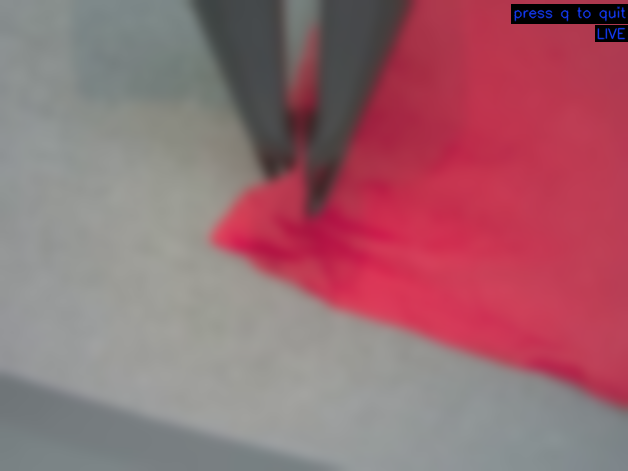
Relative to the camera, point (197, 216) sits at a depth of 0.14 meters.
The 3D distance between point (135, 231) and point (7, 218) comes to 0.06 meters.
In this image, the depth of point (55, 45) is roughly 0.13 meters.
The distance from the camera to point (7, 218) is 0.14 meters.
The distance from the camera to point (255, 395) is 0.16 meters.
